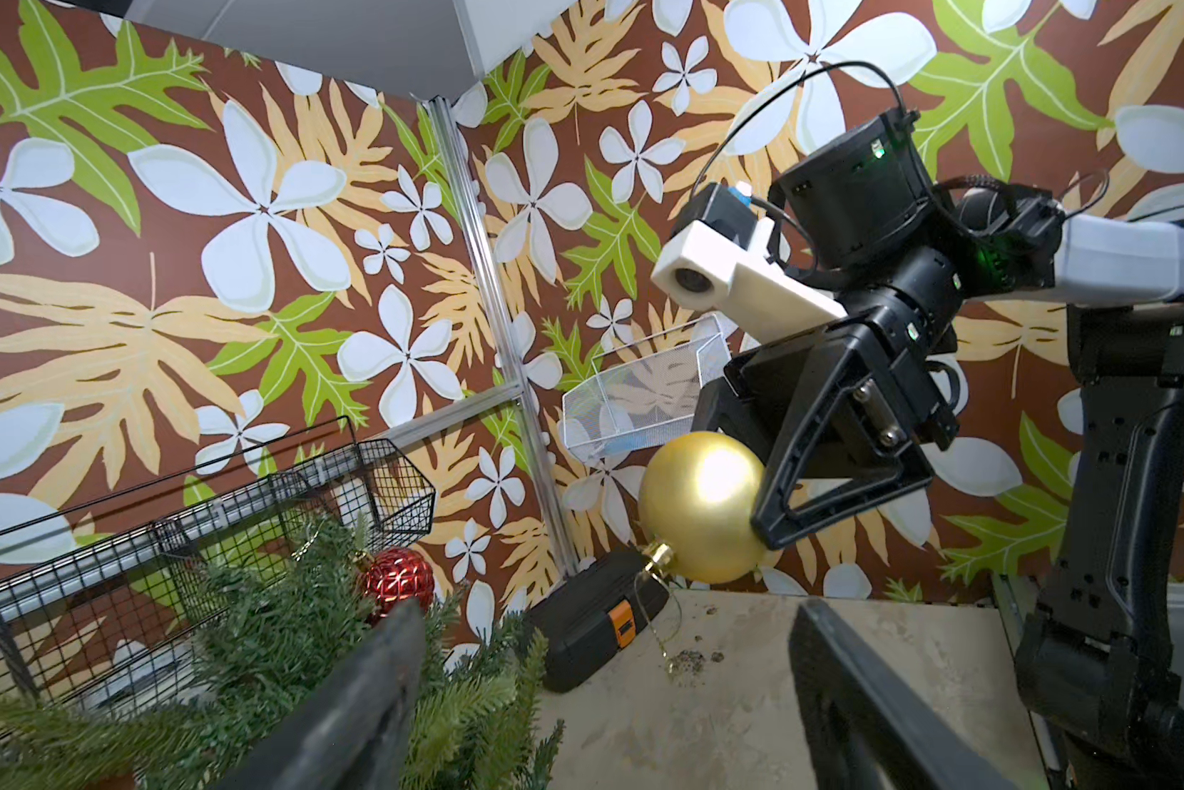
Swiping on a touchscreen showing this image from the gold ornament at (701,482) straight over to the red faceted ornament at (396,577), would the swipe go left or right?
left

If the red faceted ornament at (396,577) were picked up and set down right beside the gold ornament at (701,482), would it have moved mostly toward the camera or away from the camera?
toward the camera

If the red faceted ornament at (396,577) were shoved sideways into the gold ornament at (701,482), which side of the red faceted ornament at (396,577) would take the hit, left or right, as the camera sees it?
right

